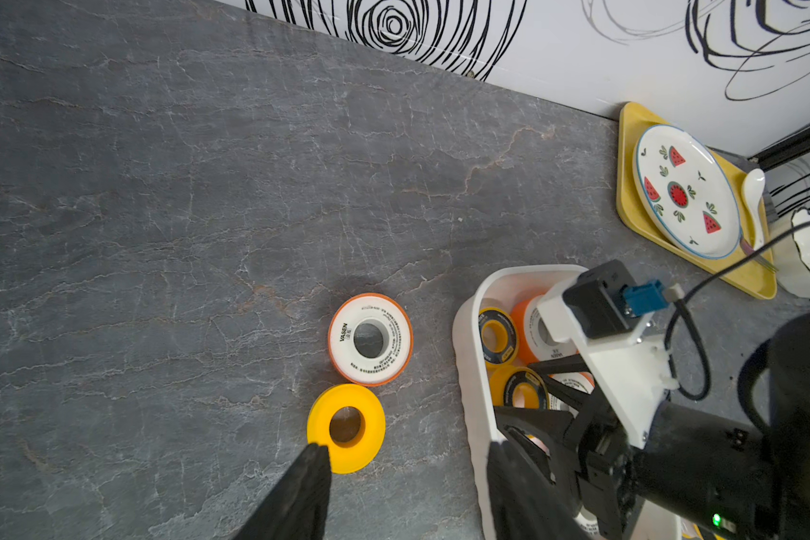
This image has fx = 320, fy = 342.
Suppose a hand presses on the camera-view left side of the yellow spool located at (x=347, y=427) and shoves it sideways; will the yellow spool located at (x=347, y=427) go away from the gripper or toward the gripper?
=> Toward the gripper.
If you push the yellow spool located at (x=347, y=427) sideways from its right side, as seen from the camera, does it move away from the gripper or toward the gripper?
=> Away from the gripper.
